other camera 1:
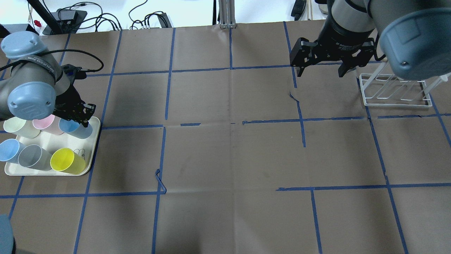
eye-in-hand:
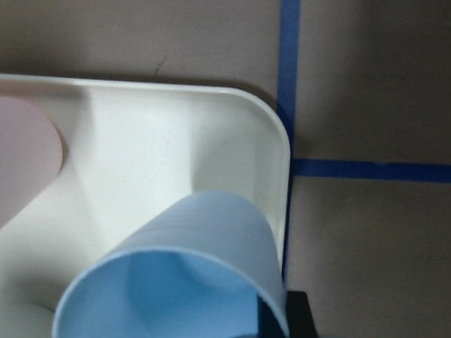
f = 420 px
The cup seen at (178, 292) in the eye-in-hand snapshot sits twenty centimetres from the camera.
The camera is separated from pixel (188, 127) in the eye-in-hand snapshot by twenty-three centimetres.
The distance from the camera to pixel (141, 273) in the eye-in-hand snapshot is nineteen centimetres.
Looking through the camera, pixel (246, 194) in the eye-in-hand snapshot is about twenty-four centimetres away.
